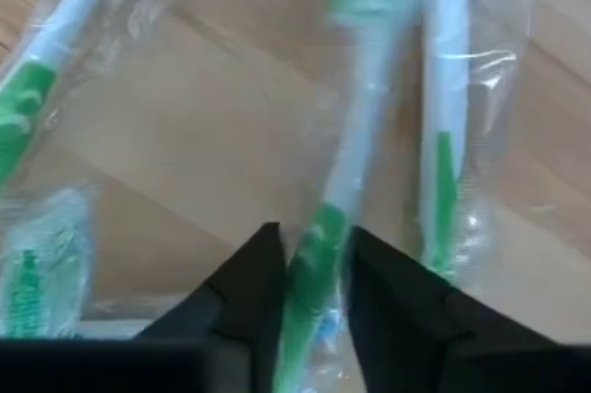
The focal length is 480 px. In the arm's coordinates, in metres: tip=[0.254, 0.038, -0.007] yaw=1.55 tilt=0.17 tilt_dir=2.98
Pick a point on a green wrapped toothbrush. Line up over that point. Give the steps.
Green wrapped toothbrush: pixel (349, 116)
Spot straight below the gripper: (314, 242)
Error right in the image ≈ 0.008 m
Error up in the image ≈ 0.028 m
Image right, in the arm's axes = (cos(yaw), sin(yaw)) = (cos(1.55), sin(1.55)) = (0.021, 1.000)
Image up, in the arm's axes = (-sin(yaw), cos(yaw)) = (-1.000, 0.021)
Move = error right × image right + error up × image up = 0.008 × (0.021, 1.000) + 0.028 × (-1.000, 0.021) = (-0.028, 0.009) m
New position = tip + move = (0.254, 0.038) + (-0.028, 0.009) = (0.226, 0.047) m
Length of the move = √((-0.028)² + 0.009²) = 0.029 m
Lined up to begin with (within 0.02 m)? 0.029 ≥ 0.02, so no
